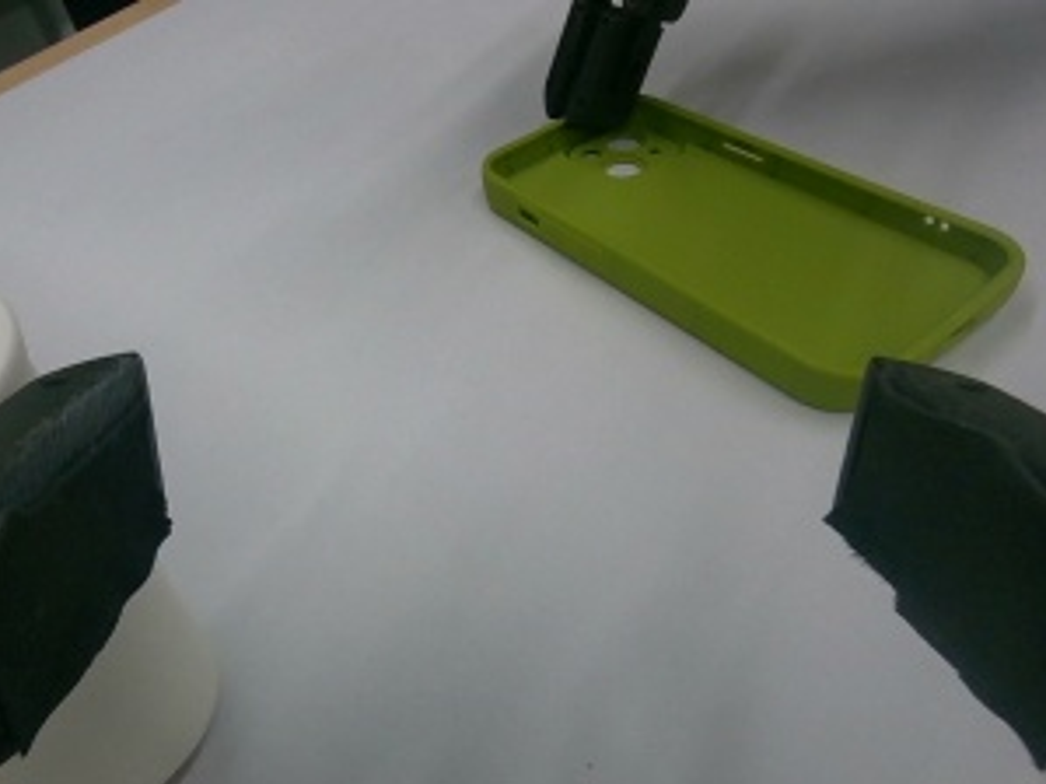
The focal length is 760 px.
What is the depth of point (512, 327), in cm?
22.8
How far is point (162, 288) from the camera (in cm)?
26.5
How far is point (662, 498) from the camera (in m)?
0.180
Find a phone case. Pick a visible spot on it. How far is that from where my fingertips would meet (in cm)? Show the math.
Where the fingertips would meet: pixel (514, 434), depth: about 11.2 cm
Phone case: pixel (809, 271), depth: about 22.5 cm
Forward = object depth - fingertip depth = 22.5 - 11.2 = 11.3 cm
Right of the fingertips: about 9.8 cm
Down from the fingertips: about -4.7 cm
Straight-line distance = sqrt(forward^2 + right^2 + down^2) = sqrt(11.3^2 + 9.8^2 + (-4.7)^2) = 15.7 cm
